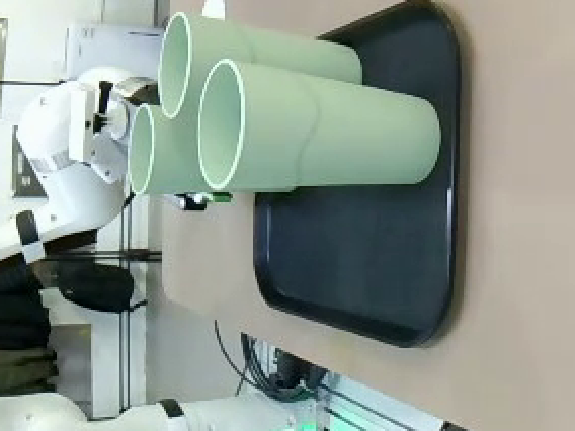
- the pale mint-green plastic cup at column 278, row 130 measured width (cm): 7.3
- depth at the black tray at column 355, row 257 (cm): 63.3
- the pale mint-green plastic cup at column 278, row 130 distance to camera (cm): 44.9
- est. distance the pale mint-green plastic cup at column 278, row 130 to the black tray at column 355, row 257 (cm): 20.6
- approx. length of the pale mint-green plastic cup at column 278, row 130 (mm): 171
